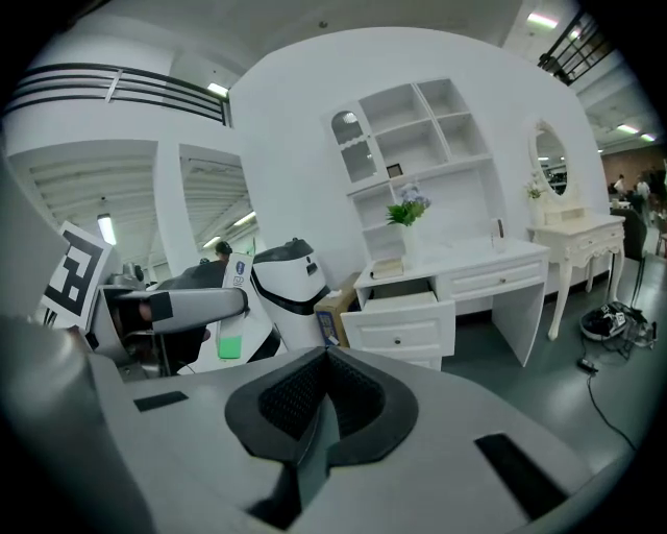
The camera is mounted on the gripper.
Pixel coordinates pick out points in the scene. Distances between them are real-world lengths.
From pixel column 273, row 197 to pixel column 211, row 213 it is 256 cm.
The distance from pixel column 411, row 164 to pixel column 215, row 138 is 201 cm.
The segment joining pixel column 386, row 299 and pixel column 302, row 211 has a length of 110 cm.
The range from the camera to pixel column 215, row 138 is 121 cm.
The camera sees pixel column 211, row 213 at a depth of 290 cm.
